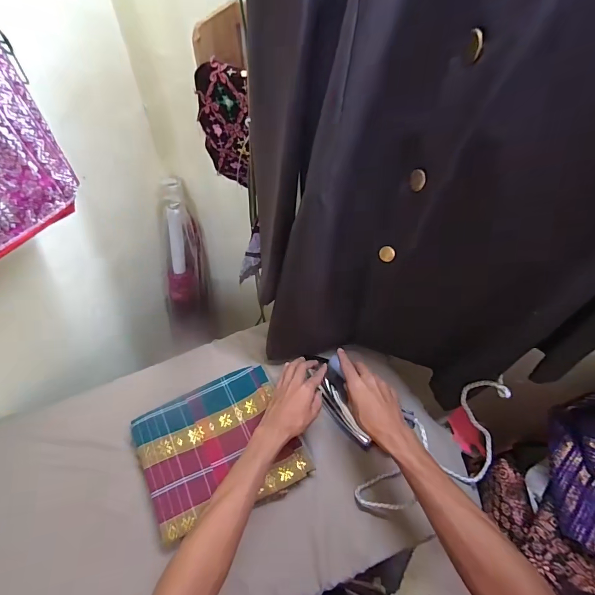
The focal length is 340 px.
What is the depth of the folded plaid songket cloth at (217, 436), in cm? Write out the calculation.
Edges: (153, 512), (302, 440)
Real size ≈ 28.3 cm
Size in pixels = √((302 - 153)² + (512 - 440)²) = 165 px
Depth = focal length · real size / size in pixels = 340 · 28.3 / 165 = 58.3 cm
